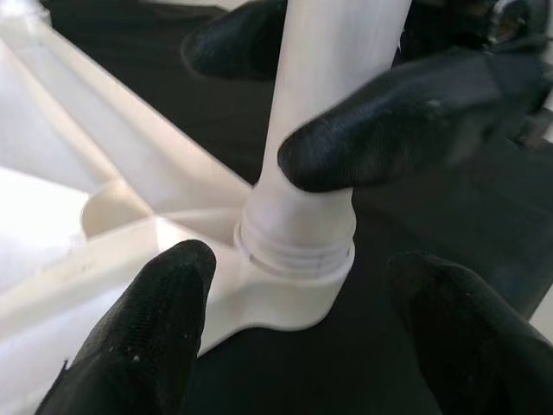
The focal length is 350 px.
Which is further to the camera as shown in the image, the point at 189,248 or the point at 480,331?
the point at 189,248

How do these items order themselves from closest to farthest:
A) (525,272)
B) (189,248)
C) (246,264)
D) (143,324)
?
(143,324) < (189,248) < (246,264) < (525,272)

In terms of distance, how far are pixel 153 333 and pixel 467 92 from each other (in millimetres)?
84

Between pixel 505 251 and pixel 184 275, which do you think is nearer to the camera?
pixel 184 275

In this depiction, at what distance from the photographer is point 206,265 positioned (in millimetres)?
94

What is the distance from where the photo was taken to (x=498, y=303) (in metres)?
0.07

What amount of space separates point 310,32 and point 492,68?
2.19 inches

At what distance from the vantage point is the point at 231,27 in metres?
0.12

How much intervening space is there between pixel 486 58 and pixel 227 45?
0.08m

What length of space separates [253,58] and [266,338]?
146 millimetres

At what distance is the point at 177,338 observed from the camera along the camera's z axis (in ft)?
0.23

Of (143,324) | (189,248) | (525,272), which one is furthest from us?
(525,272)

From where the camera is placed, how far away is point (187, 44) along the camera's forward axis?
0.402ft

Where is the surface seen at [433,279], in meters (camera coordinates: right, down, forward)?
(0.034, 0.017, 0.079)

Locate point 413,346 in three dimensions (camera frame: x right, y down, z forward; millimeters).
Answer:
(33, 35, 86)

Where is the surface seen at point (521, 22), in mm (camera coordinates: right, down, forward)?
(67, -51, 97)

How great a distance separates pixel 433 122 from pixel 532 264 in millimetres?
290

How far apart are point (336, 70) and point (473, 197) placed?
0.31m

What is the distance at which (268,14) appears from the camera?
12.3 centimetres

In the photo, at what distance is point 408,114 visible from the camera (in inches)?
3.04

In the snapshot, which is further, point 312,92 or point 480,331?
point 312,92

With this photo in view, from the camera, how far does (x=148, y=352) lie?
61 millimetres

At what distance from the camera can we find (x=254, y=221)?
0.17m
